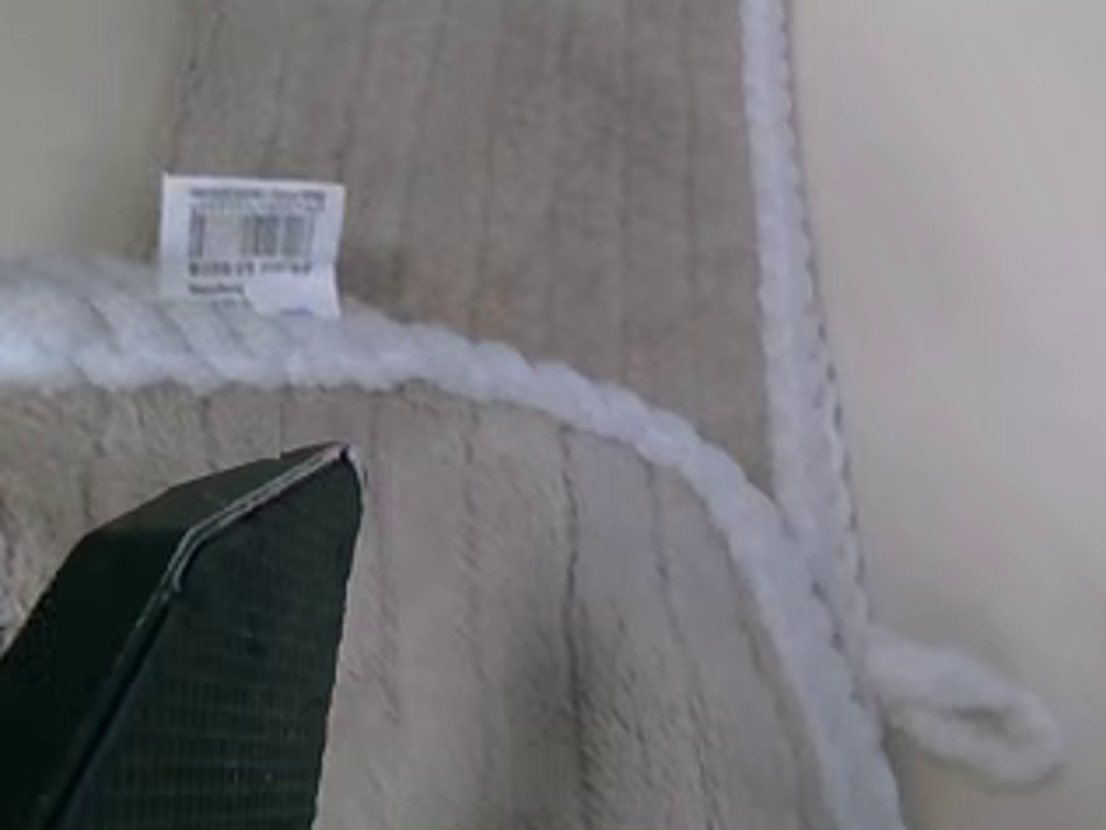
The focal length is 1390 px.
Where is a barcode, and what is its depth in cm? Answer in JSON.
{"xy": [257, 239], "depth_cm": 17.0}
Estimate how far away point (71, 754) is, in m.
0.061
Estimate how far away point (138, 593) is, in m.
0.071
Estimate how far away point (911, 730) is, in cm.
19.7
